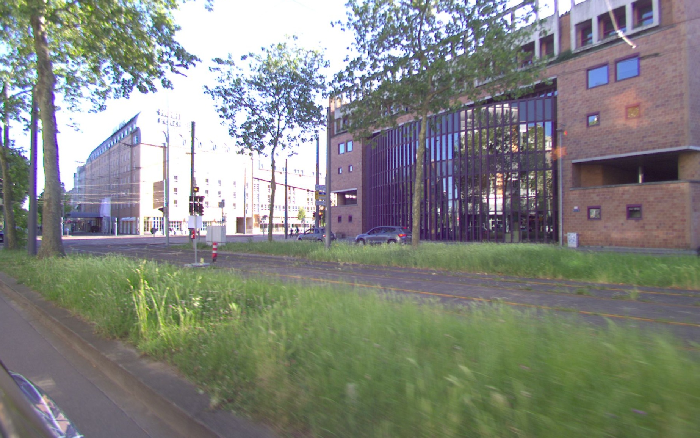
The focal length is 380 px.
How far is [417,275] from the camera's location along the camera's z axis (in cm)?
1080

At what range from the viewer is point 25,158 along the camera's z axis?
19.0 meters

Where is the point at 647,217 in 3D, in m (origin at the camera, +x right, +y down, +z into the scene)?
(19.44, -0.12, 24.93)

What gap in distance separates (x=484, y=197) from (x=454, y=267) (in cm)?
2201

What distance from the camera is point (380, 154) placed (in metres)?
42.5

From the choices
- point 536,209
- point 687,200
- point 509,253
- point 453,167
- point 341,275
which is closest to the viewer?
point 341,275

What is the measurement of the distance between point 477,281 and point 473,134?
2575 centimetres

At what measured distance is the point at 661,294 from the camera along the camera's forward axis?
762cm

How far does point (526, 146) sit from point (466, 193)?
5.95 meters

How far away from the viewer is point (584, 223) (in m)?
27.9

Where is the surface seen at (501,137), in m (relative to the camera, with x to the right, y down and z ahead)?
(12.61, -6.58, 31.54)

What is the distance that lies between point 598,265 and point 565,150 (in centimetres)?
2173

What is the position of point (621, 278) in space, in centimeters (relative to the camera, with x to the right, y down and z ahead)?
(671, 142, 945)

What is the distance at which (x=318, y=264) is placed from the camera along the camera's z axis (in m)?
14.5

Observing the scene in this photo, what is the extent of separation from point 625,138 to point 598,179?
4114 mm

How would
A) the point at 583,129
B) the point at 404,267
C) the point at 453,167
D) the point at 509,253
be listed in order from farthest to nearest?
the point at 453,167 → the point at 583,129 → the point at 404,267 → the point at 509,253

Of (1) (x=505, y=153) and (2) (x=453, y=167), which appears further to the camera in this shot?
(2) (x=453, y=167)

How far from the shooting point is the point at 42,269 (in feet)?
32.4

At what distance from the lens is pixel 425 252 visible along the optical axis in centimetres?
1433

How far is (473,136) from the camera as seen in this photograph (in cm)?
3284

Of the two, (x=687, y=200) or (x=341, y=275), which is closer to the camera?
(x=341, y=275)

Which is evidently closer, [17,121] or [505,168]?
[17,121]

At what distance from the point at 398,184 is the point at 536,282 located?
30.2m
